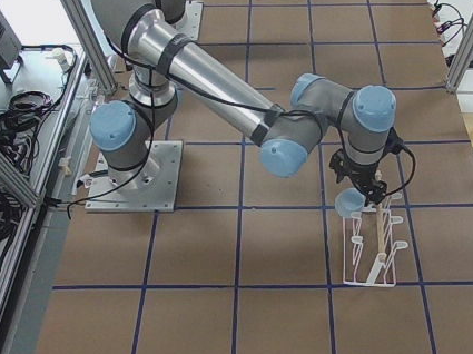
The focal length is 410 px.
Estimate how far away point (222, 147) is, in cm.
129.3
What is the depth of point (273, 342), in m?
0.991
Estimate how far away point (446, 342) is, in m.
0.984
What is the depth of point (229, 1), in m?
1.671
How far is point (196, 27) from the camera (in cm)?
156.6
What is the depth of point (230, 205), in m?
1.184
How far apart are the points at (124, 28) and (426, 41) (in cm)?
124.2
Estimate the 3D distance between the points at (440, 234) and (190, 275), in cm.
68.6
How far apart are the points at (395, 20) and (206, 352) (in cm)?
142.2
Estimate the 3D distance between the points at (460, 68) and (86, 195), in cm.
122.5
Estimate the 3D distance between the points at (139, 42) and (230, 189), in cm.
57.1
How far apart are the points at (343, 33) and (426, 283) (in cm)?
102.6
